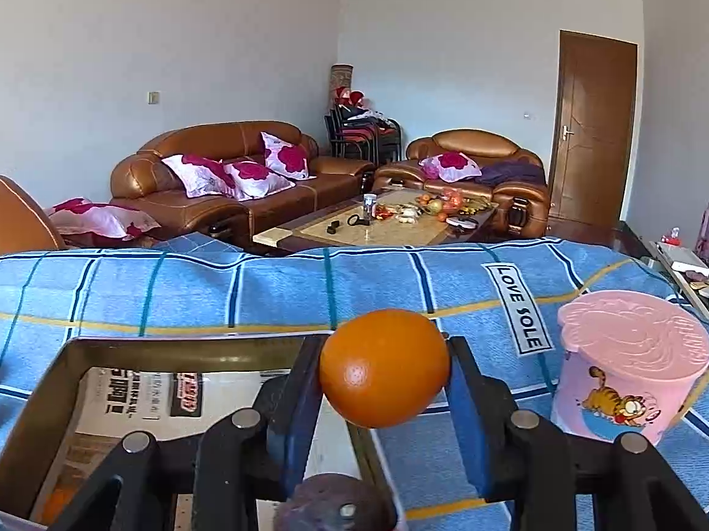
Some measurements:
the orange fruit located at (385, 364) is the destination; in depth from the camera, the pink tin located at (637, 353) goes closer
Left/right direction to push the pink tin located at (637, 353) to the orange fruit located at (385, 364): left.
